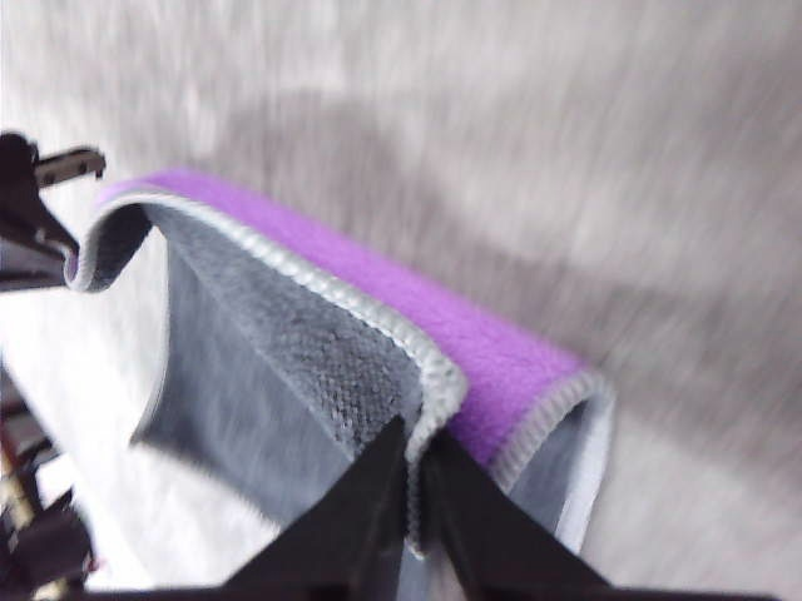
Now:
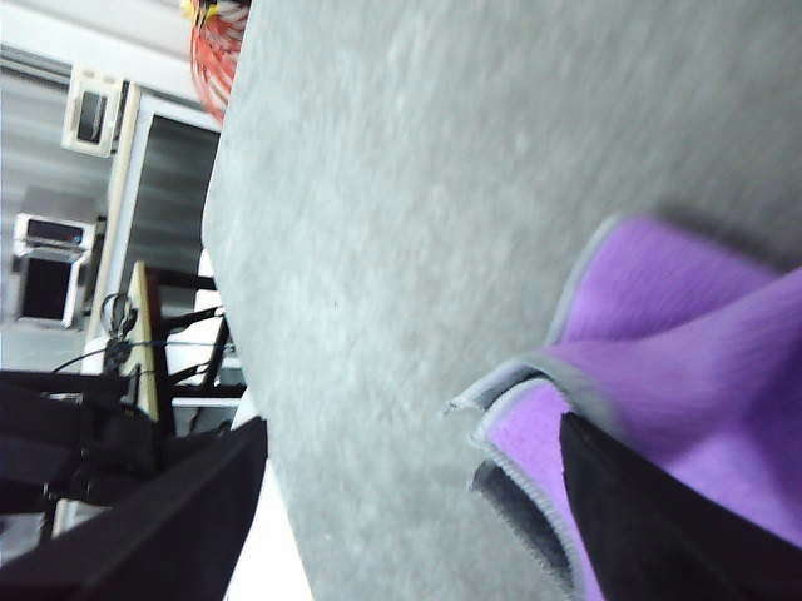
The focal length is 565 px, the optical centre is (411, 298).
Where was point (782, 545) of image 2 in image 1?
on the gripper
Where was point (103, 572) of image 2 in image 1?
on the gripper
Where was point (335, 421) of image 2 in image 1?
[114, 454]
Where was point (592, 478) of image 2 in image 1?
on the gripper
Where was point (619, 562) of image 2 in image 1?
on the gripper
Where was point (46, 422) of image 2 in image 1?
out of view
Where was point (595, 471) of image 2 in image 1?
on the gripper
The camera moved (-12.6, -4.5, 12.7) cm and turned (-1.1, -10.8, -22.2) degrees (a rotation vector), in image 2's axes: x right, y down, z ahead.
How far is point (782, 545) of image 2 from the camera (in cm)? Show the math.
In image 1: it moves with the camera, so can't triangulate
Depth by eye ≈ 7.5 cm
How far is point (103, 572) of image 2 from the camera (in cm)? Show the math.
In image 1: it moves with the camera, so can't triangulate
Depth by eye ≈ 6.8 cm
